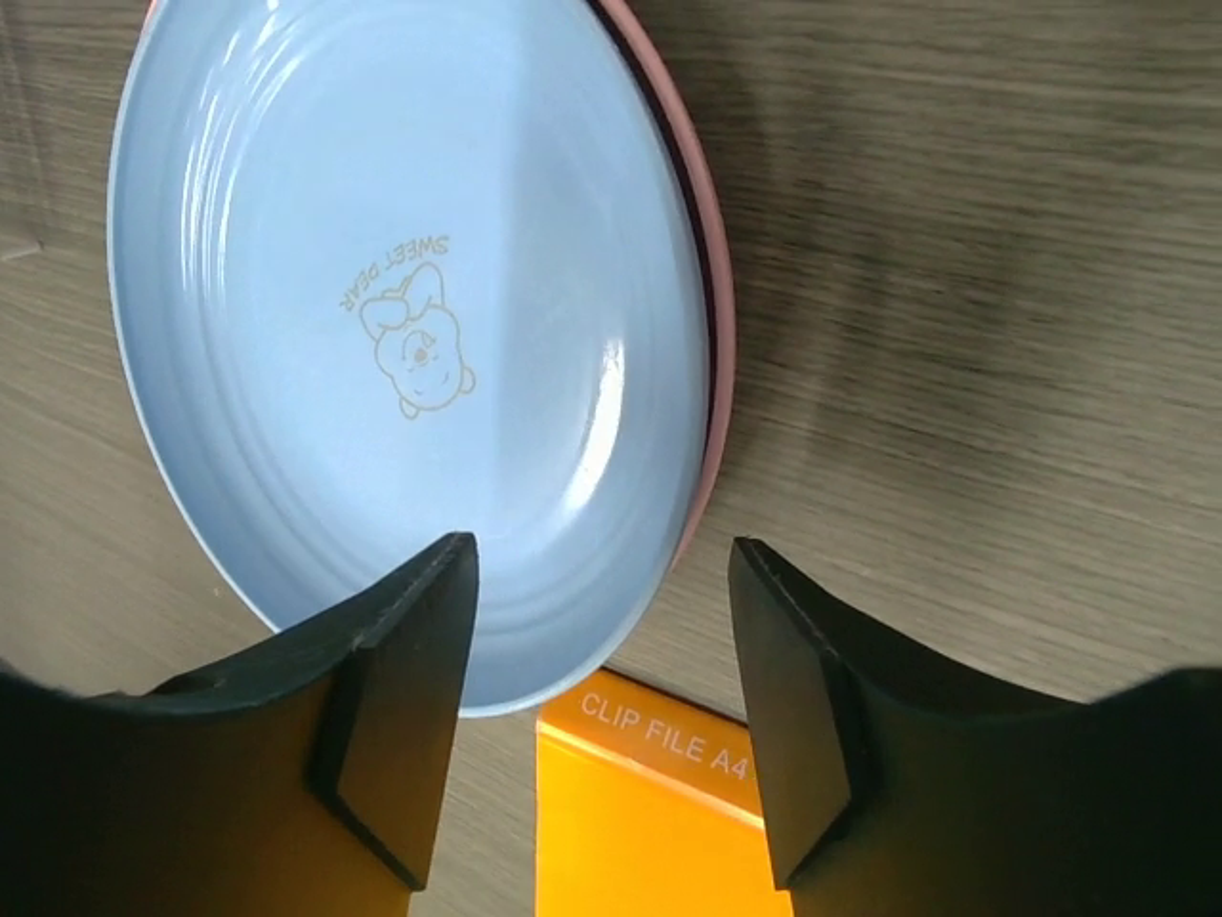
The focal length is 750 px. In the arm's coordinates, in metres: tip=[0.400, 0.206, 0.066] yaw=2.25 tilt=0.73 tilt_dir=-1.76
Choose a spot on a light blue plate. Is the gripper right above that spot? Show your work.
Light blue plate: at (409, 291)
Going straight down, the gripper lands at: (645, 513)
Offset right in the picture ≈ -0.077 m
Offset up in the picture ≈ 0.042 m
Picture right, in the arm's axes = (cos(yaw), sin(yaw)) = (cos(2.25), sin(2.25)) = (-0.628, 0.778)
Picture up, in the arm's axes = (-sin(yaw), cos(yaw)) = (-0.778, -0.628)
Move = offset right × picture right + offset up × picture up = -0.077 × (-0.628, 0.778) + 0.042 × (-0.778, -0.628) = (0.016, -0.086) m
Target = tip + move = (0.400, 0.206) + (0.016, -0.086) = (0.416, 0.120) m
Length of the move = √(0.016² + (-0.086)²) = 0.087 m
Lined up (within 0.02 m)? 0.087 ≥ 0.02, so no
